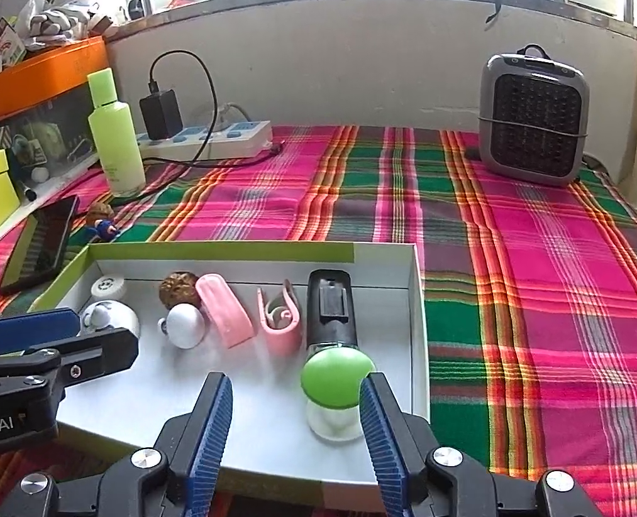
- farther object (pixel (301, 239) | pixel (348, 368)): pixel (301, 239)
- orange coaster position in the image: can't see any orange coaster
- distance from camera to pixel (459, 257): 271 millimetres
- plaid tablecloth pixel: (577, 305)
